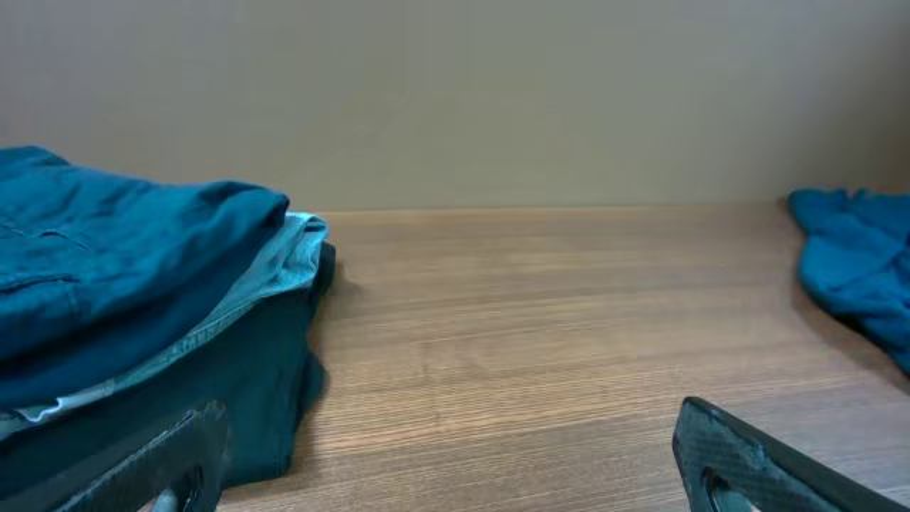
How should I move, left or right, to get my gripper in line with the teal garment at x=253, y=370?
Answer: Should be left.
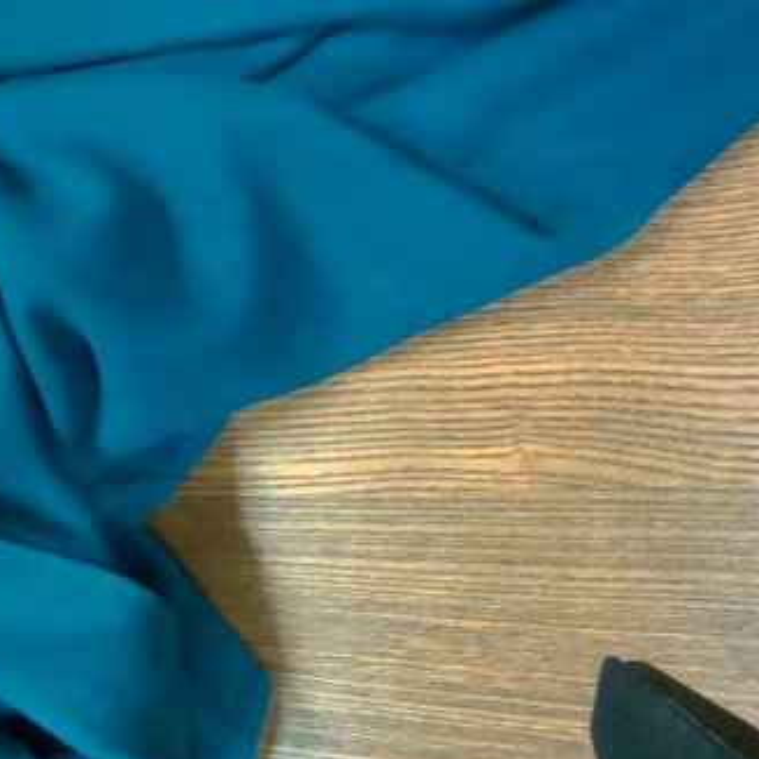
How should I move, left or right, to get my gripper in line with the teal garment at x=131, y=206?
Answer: Should be left.
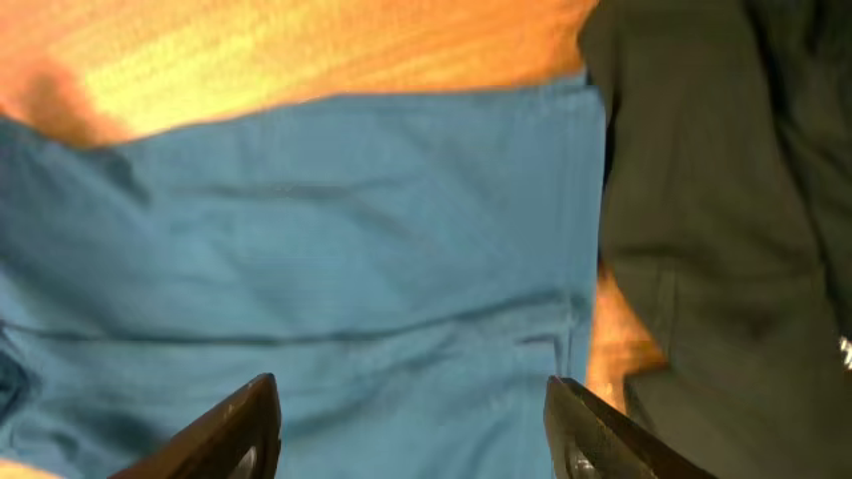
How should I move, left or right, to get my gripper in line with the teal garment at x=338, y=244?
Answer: Should be left.
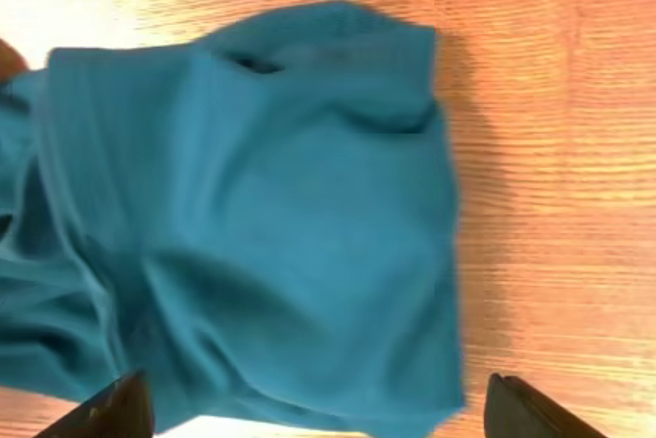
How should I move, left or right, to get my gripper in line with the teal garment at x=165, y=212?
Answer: Should be left.
